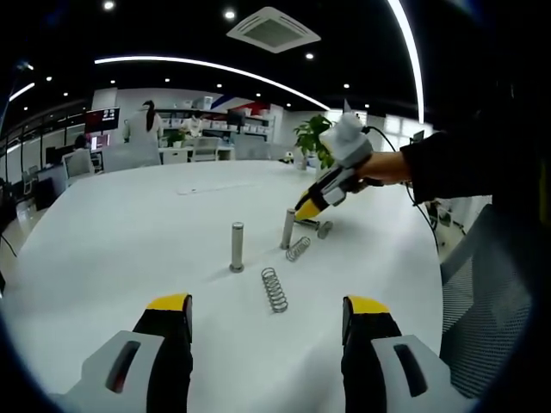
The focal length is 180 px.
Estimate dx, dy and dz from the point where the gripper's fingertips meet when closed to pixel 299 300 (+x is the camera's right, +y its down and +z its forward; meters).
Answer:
(0.024, 0.030, 0.053)

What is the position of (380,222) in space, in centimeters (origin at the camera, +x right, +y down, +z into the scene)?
(28.3, 2.3, 41.2)

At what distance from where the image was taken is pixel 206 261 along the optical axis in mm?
207

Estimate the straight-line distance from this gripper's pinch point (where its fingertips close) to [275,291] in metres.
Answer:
0.067

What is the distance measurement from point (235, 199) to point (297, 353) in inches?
14.75

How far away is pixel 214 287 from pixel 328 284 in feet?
0.419

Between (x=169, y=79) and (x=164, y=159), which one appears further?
(x=169, y=79)

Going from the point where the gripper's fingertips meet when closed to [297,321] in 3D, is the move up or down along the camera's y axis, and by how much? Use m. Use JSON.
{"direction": "down", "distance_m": 0.039}

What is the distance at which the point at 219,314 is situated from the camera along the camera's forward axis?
14.0cm

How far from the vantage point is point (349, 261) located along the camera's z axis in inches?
9.52

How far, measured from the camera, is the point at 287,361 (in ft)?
0.340

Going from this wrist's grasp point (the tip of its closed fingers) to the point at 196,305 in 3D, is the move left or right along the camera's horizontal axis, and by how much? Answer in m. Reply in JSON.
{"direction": "left", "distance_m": 0.074}

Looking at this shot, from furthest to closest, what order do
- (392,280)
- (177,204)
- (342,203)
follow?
(342,203) → (177,204) → (392,280)

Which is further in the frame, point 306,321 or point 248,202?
point 248,202

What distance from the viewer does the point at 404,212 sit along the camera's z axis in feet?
1.787

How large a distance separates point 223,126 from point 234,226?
5.461 m

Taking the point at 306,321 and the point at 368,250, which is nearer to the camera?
the point at 306,321

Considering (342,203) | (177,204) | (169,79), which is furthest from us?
(169,79)

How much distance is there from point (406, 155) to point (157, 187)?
628 millimetres

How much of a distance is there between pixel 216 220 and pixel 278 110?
709.1 cm

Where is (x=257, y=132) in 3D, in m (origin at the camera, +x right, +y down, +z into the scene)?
(-0.495, -2.837, 5.945)

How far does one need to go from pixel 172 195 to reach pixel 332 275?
0.407m

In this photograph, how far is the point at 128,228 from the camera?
0.792 feet

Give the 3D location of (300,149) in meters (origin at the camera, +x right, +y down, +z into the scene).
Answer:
(0.164, -0.376, 1.009)

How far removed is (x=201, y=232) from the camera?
0.270 m

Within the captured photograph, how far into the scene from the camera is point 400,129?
395.5 centimetres

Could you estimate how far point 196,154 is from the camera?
269.7cm
